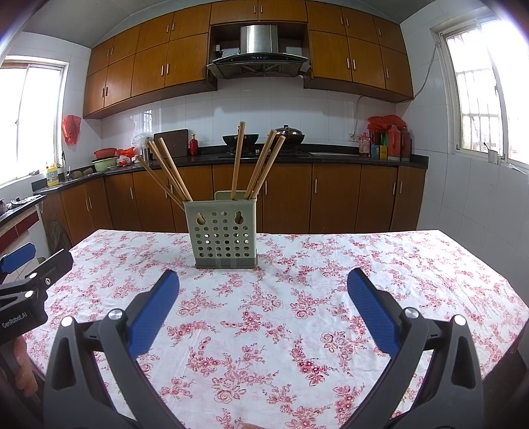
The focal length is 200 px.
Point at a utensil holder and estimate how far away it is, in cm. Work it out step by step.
Location: (223, 242)
Edge pixels: (219, 191), (220, 268)
Span in the image = sqrt((220 - 219)^2 + (268 - 191)^2) = 77 px
Real span ≈ 15.0 cm
Depth = focal length * real span / span in the image = 200 * 15.0 / 77 = 39.0 cm
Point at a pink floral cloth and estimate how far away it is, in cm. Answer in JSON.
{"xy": [270, 346], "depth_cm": 21.5}
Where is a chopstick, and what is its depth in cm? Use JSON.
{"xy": [250, 185], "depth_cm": 32.0}
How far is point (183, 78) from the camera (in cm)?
135.2
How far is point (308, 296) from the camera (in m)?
0.306
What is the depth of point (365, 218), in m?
1.560
